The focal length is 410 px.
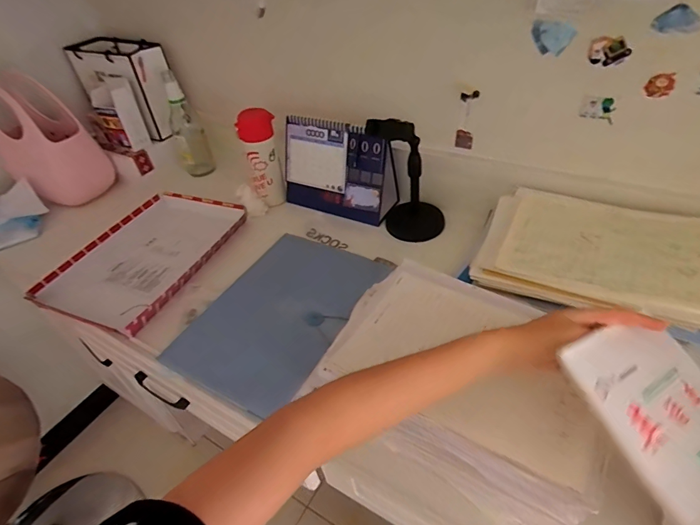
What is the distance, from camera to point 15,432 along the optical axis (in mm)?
789

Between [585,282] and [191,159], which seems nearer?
[585,282]

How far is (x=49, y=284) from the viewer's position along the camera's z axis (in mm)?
708

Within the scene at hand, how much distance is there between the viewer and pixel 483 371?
0.374 meters

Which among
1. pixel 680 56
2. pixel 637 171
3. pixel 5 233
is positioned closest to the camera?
pixel 680 56

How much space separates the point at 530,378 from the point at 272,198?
633 millimetres

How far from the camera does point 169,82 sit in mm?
838

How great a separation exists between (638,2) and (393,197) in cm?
46.1

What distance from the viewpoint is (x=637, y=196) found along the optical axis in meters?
0.610

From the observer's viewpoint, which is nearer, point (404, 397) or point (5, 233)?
point (404, 397)

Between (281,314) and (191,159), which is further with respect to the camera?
(191,159)

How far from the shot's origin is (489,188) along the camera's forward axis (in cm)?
72.5

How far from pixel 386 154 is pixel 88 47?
76.6 cm

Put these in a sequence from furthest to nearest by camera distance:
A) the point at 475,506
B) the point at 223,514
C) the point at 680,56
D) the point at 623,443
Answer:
the point at 680,56, the point at 475,506, the point at 623,443, the point at 223,514

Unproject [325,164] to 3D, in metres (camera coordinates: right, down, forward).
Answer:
(-0.047, -0.190, 0.789)

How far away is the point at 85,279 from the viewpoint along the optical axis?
0.734 meters

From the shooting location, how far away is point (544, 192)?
0.682 metres

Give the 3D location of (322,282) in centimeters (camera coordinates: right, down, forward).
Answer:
(-5.0, 3.6, 74.0)

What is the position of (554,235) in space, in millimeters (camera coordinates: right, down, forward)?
(303, -40, 602)

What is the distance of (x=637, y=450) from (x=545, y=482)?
86 millimetres

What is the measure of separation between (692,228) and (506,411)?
413 millimetres

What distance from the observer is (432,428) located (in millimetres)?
405

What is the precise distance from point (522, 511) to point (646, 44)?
1.867 ft
